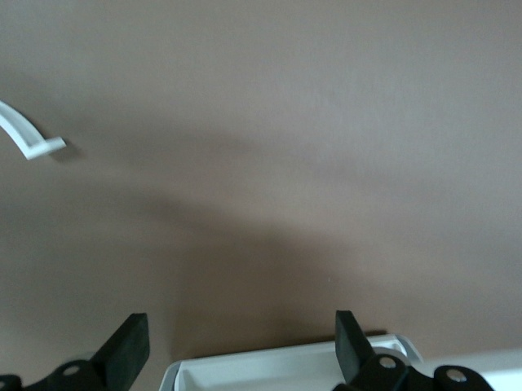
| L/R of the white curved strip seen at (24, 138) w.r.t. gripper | left |
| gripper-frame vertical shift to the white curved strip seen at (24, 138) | up 105 mm |
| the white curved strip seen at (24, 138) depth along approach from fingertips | 125 mm |
